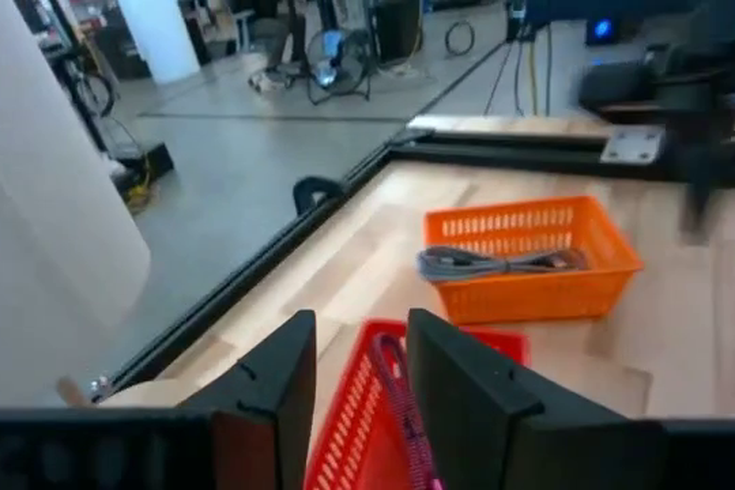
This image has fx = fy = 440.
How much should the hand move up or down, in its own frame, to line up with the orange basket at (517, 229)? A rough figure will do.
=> down by 7 centimeters
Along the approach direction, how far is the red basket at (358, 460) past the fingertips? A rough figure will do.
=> 13 centimeters
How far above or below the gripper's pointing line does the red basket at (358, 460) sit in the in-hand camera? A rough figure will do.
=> down by 17 centimeters
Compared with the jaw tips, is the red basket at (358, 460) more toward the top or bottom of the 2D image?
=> bottom
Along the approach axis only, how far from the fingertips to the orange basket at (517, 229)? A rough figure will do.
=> 30 centimeters
